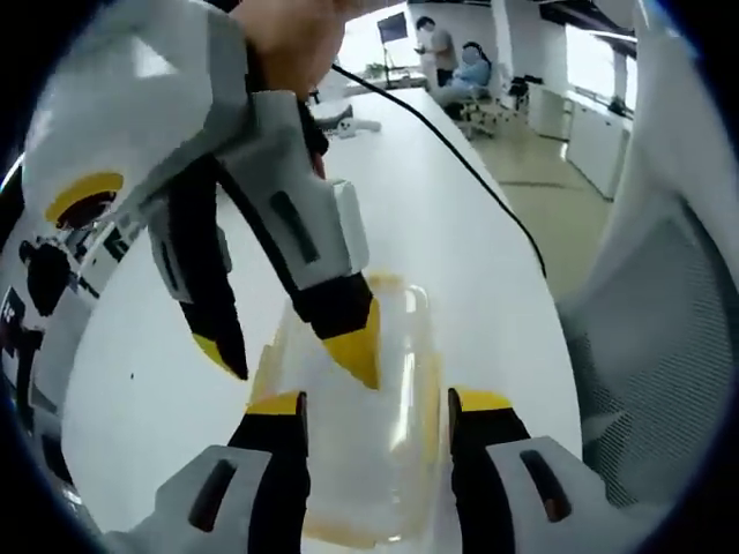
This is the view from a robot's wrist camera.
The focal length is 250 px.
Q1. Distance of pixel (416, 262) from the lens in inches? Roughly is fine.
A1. 11 inches

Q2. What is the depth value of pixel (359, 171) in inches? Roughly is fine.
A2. 18 inches

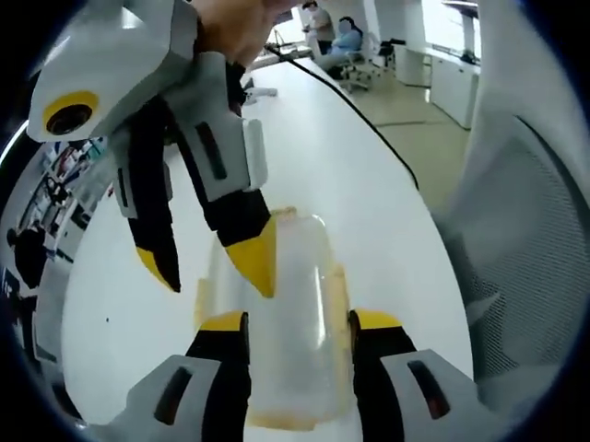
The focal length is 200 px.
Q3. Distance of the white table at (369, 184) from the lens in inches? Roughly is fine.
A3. 11 inches

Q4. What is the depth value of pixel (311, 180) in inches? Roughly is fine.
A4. 12 inches

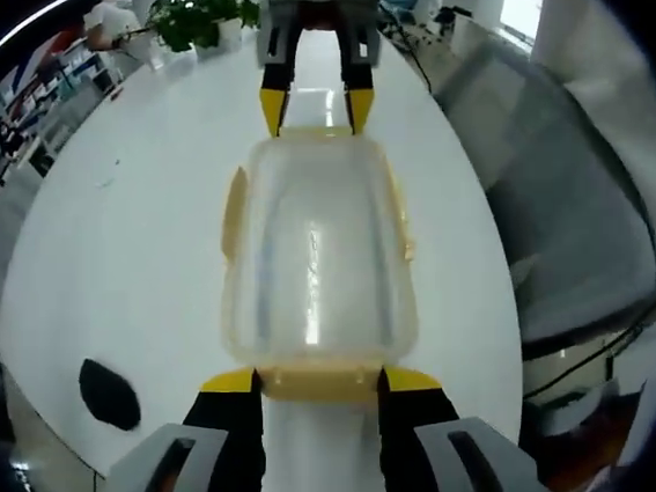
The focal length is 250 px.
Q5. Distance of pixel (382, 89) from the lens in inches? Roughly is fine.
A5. 15 inches

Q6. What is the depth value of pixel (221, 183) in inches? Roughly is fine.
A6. 11 inches

